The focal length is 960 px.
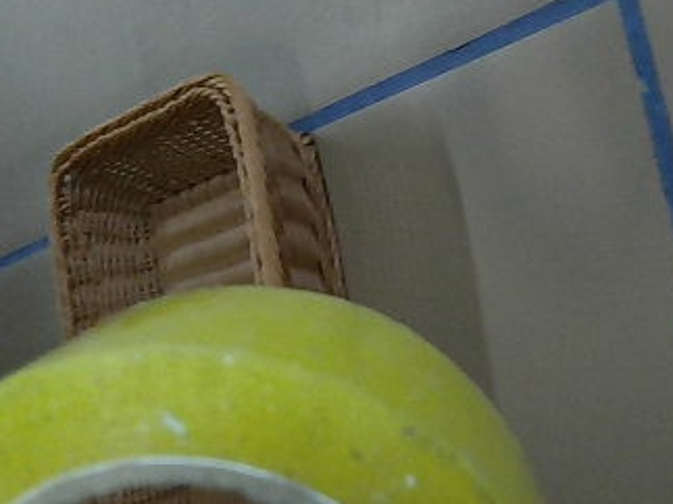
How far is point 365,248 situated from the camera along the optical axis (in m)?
0.528

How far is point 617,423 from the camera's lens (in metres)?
0.411

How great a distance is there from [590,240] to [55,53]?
54.7 cm

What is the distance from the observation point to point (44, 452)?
12.0 centimetres

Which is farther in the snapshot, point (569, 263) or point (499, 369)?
point (499, 369)

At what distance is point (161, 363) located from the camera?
4.67 inches

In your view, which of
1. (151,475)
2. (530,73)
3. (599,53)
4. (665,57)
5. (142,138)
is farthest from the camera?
(142,138)

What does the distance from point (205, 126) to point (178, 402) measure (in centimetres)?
45.3

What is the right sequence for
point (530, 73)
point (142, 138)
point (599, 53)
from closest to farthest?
point (599, 53)
point (530, 73)
point (142, 138)

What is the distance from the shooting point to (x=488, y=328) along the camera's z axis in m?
0.463

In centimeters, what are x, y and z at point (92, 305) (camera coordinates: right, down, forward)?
(-16.2, 3.4, 67.2)

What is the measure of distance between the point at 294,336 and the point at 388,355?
13 millimetres

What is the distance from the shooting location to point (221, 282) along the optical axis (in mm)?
621

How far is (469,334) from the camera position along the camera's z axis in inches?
18.61

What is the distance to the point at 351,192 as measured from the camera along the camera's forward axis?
1.748 feet

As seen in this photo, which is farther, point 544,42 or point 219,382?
point 544,42

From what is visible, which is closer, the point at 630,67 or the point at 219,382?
the point at 219,382

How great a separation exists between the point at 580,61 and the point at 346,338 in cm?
30.9

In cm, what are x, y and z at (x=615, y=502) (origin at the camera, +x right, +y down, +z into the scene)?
(12.0, 10.8, 41.6)

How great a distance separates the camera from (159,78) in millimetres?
683

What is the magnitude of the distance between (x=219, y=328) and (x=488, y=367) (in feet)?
1.167

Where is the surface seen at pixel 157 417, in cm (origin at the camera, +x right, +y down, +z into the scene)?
(-2.1, 1.9, 11.7)
